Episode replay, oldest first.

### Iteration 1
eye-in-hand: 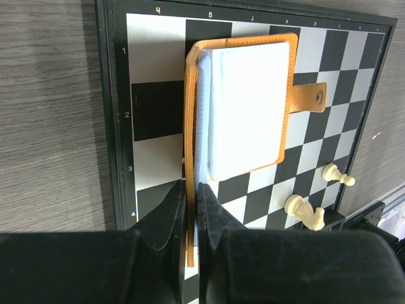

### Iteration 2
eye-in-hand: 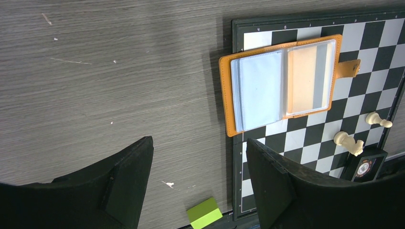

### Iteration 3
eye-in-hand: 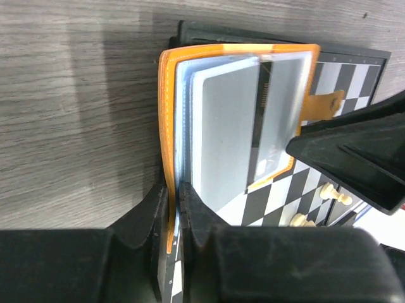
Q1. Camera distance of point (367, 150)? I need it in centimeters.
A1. Point (367, 150) appears at a camera distance of 19.5 cm.

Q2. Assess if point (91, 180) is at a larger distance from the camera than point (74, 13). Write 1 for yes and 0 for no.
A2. 1

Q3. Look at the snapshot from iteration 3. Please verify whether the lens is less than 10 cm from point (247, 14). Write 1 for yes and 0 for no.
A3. 0

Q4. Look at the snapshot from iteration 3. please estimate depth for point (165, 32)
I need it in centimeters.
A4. The z-distance from the camera to point (165, 32) is 14.8 cm.

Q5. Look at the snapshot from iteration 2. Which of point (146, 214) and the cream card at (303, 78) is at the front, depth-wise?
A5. Comparing point (146, 214) with the cream card at (303, 78), the nearer to the camera is the cream card at (303, 78).

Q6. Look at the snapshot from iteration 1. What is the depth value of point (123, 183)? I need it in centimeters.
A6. Measured from the camera, point (123, 183) is 17.4 cm away.

